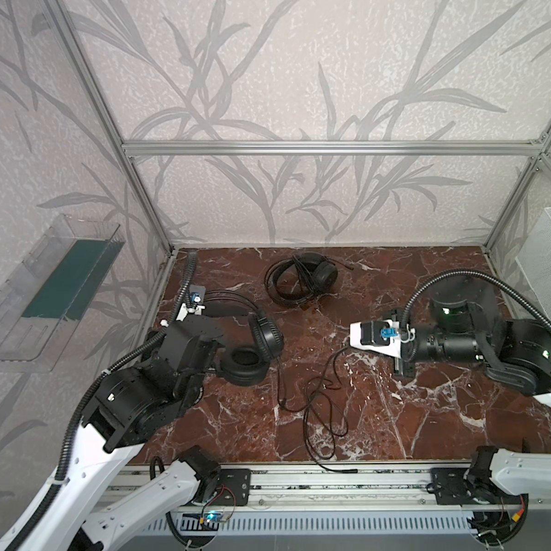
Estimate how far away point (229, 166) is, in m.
1.030
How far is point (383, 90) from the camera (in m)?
0.871
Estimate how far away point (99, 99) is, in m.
0.843
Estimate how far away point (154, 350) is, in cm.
53.2
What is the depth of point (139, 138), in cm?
95.5
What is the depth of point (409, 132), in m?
0.962
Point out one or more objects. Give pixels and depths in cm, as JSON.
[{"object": "aluminium frame crossbar", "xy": [500, 148], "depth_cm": 95.8}, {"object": "green mat in bin", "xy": [66, 294], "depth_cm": 63.1}]
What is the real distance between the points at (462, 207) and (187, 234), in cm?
97.8
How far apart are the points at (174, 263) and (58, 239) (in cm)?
46.9
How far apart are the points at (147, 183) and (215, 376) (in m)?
0.701
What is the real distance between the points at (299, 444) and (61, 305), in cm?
58.7
